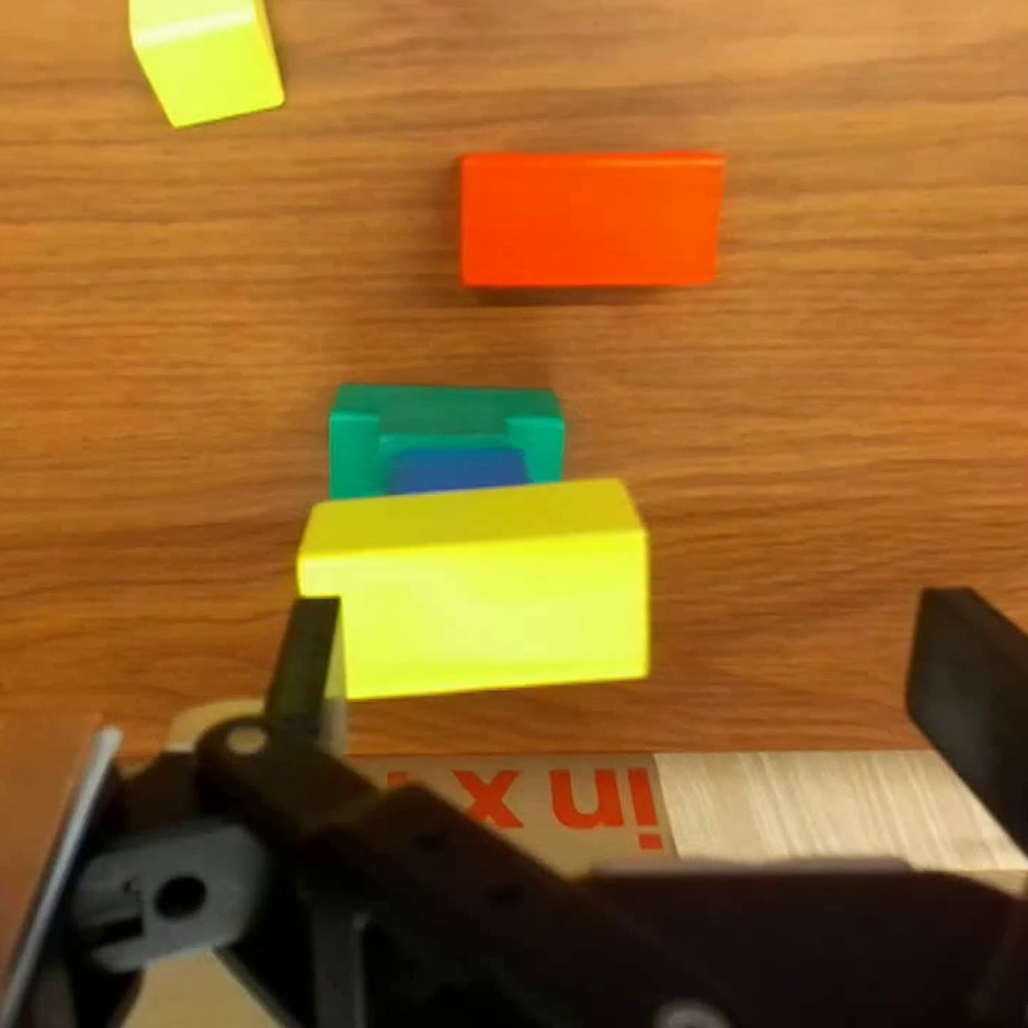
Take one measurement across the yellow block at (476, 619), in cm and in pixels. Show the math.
True span ~ 3.7 cm
Endpoints: (466, 490), (482, 691)
Apparent span = sqrt((482 - 466)**2 + (691 - 490)**2) = 202 px
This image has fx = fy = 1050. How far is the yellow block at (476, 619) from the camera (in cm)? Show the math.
Distance = focal length * true span / apparent span = 1050 * 3.7 / 202 = 19.2 cm
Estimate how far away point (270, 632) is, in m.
0.32
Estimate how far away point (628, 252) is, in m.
0.25
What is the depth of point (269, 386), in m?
0.29
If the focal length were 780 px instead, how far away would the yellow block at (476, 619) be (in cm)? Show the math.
Distance = focal length * true span / apparent span = 780 * 3.7 / 202 = 14.3 cm
